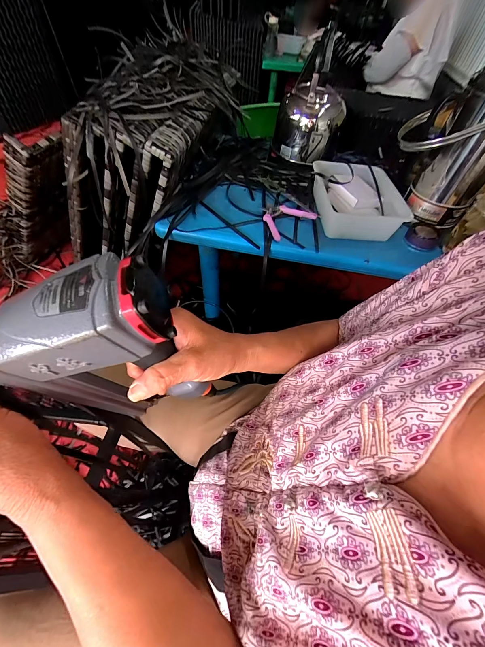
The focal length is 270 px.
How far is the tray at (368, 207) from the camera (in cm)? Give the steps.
Opposite edges: (315, 206), (408, 206)
True size across the view ~ 24.8 cm
Apparent size = 408 - 315 = 93 px
Distance = focal length * true size / apparent size = 270 * 24.8 / 93 = 72.0 cm
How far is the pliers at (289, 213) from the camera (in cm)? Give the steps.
Opposite edges: (272, 238), (315, 213)
True size across the view ~ 13.1 cm
Apparent size = sqrt((315 - 272)**2 + (238 - 213)**2) = 50 px
Distance = focal length * true size / apparent size = 270 * 13.1 / 50 = 70.7 cm
